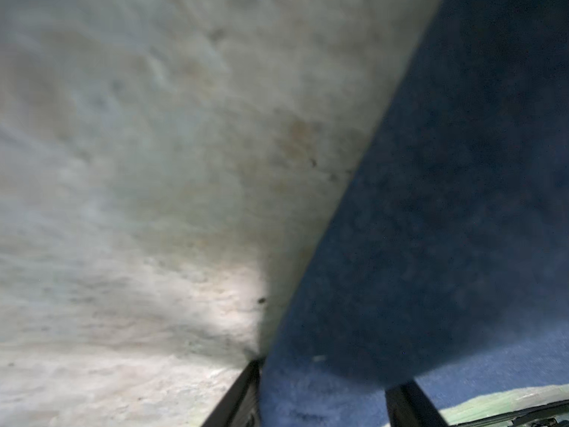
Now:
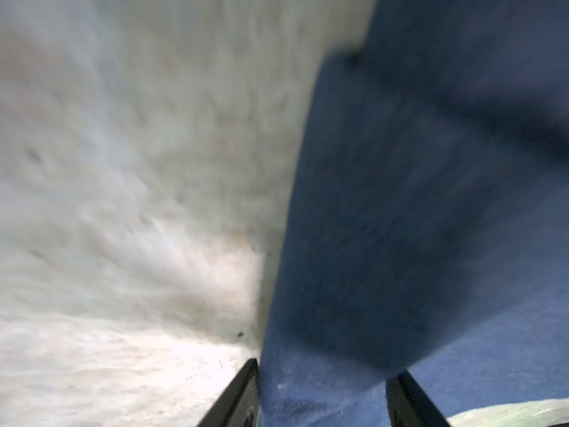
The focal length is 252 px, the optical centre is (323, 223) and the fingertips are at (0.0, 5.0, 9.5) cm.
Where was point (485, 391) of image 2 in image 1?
[507, 376]
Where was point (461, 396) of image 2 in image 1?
[483, 380]
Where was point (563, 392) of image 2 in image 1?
out of view
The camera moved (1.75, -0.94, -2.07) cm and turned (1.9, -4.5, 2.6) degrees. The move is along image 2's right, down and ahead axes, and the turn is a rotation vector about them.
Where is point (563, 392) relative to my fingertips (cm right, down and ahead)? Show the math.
In image 1: out of view, so can't triangulate
Depth ≈ 17.8 cm
Right of the camera ≈ 17.0 cm
Down from the camera ≈ 11.1 cm
From the fingertips = (right, down, depth) − fingertips = (17.0, 11.1, 17.8) − (0.0, 5.0, 9.5) = (17.0, 6.1, 8.3) cm
Would the fingertips close on that exact spot? no
